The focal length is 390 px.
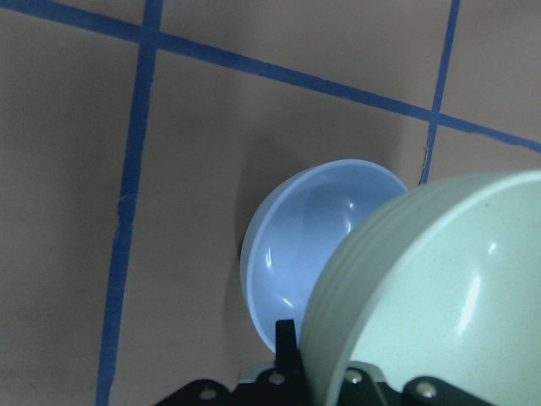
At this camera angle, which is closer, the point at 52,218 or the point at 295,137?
the point at 52,218

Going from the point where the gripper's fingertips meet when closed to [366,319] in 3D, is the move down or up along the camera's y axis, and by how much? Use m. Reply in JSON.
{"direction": "up", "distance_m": 0.028}

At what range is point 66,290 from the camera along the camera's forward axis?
8.99 inches

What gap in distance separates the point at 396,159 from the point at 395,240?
0.23m

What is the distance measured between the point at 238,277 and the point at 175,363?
71 millimetres

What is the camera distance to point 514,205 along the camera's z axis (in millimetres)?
143

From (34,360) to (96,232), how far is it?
0.269 feet

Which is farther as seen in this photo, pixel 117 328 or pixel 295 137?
pixel 295 137

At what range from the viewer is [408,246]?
0.10m

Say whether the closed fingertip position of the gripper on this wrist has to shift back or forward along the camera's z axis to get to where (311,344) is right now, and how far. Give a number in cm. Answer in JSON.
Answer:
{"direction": "back", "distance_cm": 3.9}

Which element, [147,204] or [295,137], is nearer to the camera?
[147,204]

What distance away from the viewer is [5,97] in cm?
20.1

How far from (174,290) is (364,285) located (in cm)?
18.0

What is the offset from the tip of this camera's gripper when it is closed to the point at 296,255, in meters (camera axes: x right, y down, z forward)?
(0.005, -0.020, 0.125)

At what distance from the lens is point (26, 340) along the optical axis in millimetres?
223

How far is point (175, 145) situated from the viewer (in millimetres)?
243

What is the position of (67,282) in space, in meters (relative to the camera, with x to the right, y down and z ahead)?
(-0.120, 0.046, 0.228)

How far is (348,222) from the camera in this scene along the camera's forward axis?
0.29m

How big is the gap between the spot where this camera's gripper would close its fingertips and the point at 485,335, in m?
0.08

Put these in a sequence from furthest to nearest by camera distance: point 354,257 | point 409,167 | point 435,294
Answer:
point 409,167 > point 435,294 > point 354,257

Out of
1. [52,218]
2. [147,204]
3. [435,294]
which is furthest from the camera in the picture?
[147,204]

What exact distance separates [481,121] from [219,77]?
10.17 inches

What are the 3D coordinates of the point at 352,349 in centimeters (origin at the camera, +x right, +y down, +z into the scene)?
(2.1, 3.9, 10.5)

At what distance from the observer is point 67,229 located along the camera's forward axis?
0.22 metres

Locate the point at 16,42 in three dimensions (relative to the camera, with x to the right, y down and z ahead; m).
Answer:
(-0.131, -0.083, 0.199)

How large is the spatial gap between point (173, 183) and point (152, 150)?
0.02m

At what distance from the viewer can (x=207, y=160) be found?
25.4 cm
